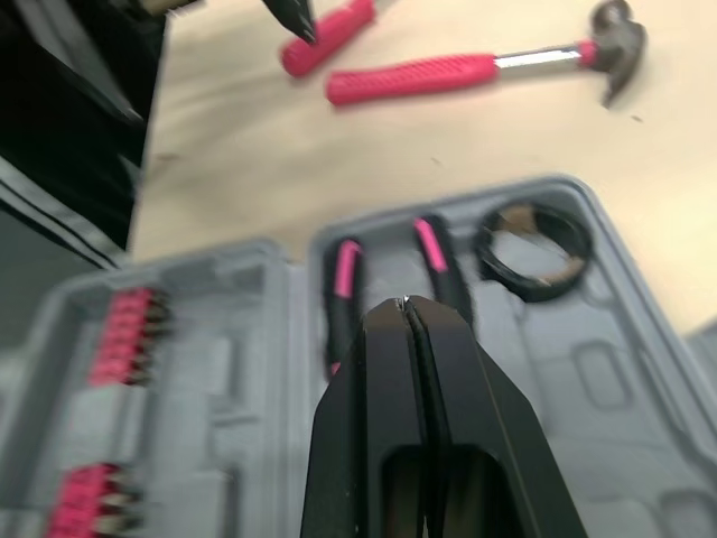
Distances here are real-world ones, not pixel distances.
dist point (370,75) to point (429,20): 3.6 in.
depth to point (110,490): 6.2 in.
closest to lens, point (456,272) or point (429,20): Point (456,272).
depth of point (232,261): 8.4 in.
